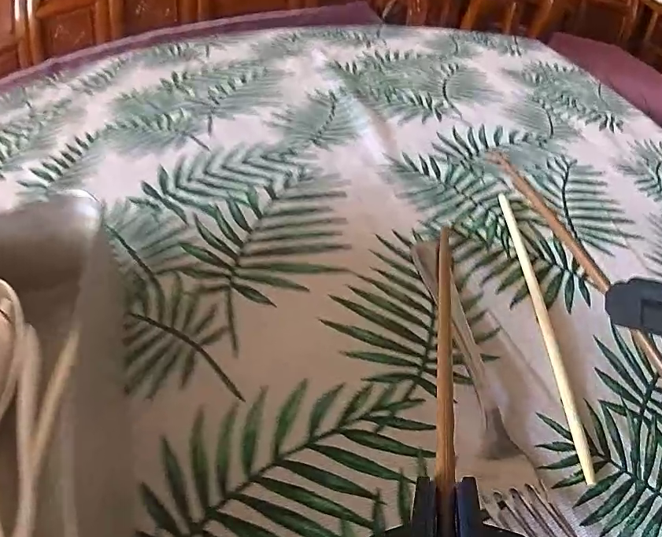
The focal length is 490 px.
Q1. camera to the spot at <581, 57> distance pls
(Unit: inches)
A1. Estimated at 37.0 in.

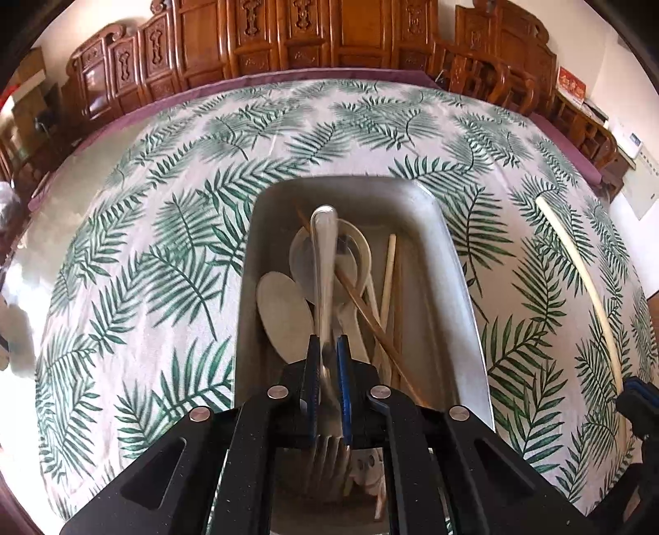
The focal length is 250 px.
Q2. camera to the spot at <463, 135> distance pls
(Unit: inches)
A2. Estimated at 12.0 in.

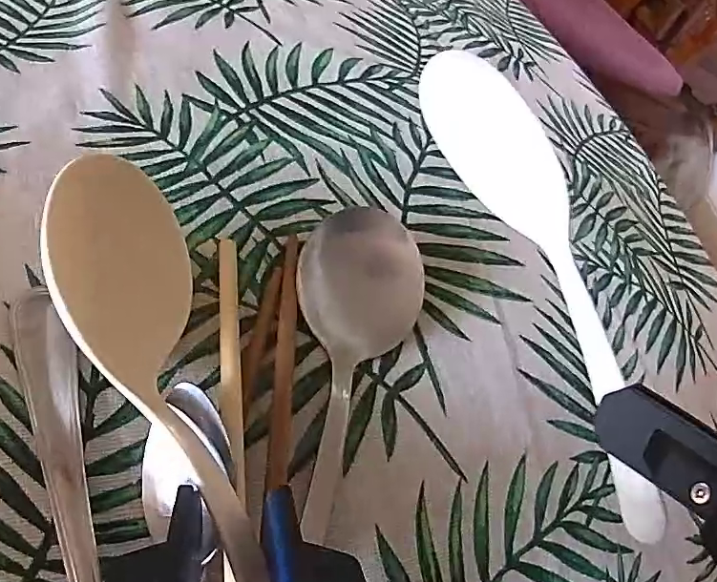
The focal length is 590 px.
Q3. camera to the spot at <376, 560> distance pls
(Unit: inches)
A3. Estimated at 5.8 in.

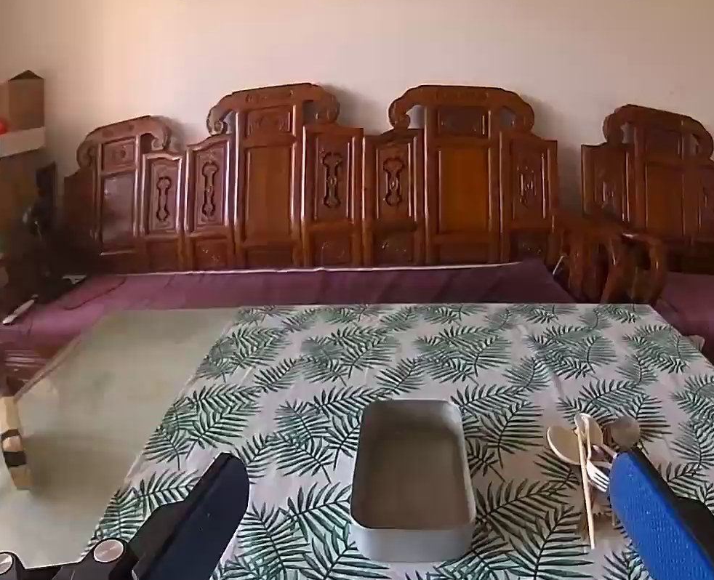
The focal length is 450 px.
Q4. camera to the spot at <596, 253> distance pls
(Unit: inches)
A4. Estimated at 42.1 in.

